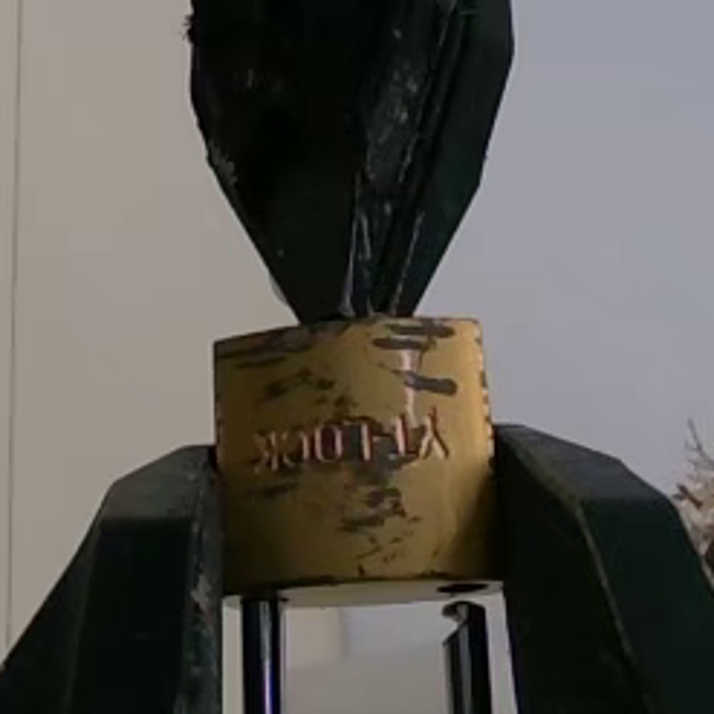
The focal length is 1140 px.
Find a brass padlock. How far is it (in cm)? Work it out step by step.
Pixel: (354, 443)
Edges: (218, 459), (492, 450)
Apparent span = sqrt((492 - 218)^2 + (459 - 450)^2) = 274 px
Physical span ≈ 2.3 cm
Distance from the camera = focal length * physical span / apparent span = 1140 * 2.3 / 274 = 9.6 cm
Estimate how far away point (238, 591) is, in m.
0.095
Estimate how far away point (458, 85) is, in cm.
10.8
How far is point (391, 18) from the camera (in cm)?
10.2
